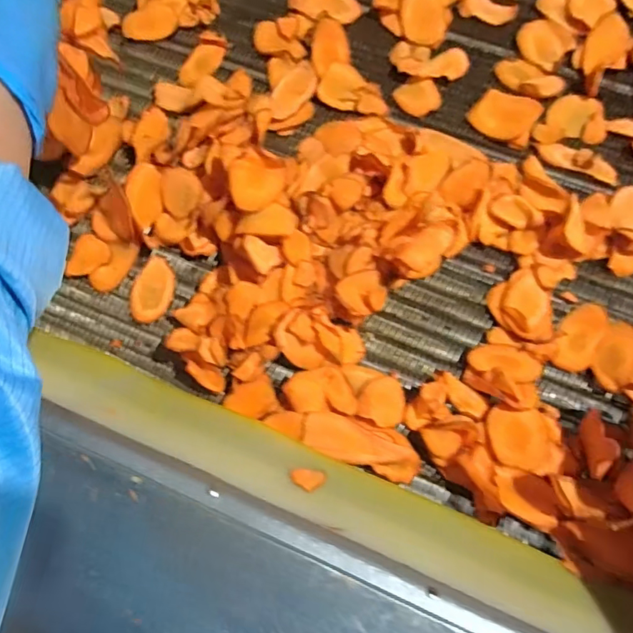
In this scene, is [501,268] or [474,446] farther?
[501,268]

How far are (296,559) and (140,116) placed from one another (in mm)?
422

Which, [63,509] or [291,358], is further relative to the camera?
[291,358]

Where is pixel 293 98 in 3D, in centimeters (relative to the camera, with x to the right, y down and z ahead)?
(-2.6, -19.9, 50.3)

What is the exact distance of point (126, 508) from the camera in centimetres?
33.2

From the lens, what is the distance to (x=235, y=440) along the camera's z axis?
0.374m

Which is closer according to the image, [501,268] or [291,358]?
[291,358]

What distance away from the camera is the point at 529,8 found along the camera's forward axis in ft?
1.870

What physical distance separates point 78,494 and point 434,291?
1.075 ft

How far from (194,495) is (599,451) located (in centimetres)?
29.2

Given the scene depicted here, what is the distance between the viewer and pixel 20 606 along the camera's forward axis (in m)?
0.305

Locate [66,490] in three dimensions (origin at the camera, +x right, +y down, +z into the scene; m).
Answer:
(-0.176, 0.122, 0.327)

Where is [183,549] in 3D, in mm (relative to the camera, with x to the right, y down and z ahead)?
(-93, 163, 328)

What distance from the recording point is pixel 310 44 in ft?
1.774

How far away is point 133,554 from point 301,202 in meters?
0.314

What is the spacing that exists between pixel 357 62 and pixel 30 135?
33.3 cm

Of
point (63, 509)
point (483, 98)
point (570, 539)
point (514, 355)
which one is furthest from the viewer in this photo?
point (483, 98)

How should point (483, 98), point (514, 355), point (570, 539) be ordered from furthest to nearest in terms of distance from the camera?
1. point (483, 98)
2. point (514, 355)
3. point (570, 539)

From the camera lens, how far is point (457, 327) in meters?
0.445

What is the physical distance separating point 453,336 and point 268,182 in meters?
0.203

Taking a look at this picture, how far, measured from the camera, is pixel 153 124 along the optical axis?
49.1cm

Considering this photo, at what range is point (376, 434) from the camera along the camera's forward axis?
0.392 metres

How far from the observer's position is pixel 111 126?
0.484m
